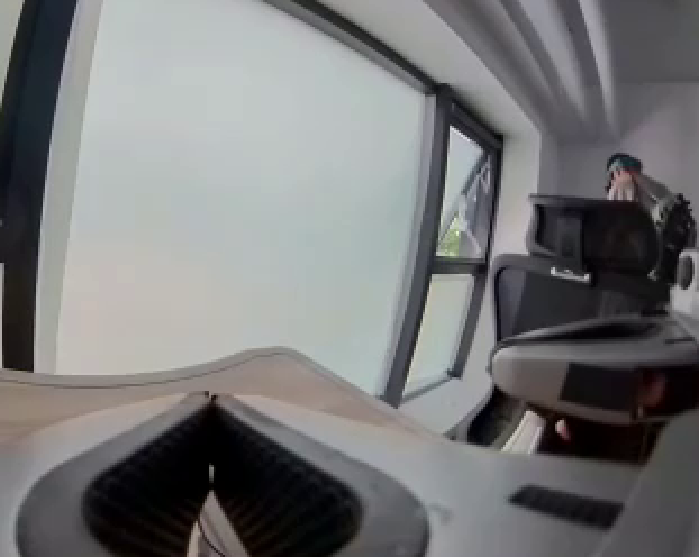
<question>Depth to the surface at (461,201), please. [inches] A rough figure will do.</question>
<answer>It's 91 inches away.</answer>
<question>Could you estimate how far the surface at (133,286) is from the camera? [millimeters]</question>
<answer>It's 785 millimeters away.</answer>
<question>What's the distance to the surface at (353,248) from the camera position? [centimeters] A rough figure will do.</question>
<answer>Depth: 145 centimeters.</answer>
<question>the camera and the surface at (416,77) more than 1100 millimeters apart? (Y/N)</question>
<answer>Y.</answer>
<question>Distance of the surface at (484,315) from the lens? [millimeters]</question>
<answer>Roughly 2428 millimeters from the viewpoint.</answer>
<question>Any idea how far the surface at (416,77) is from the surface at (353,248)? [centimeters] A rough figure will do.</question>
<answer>Roughly 85 centimeters in a straight line.</answer>
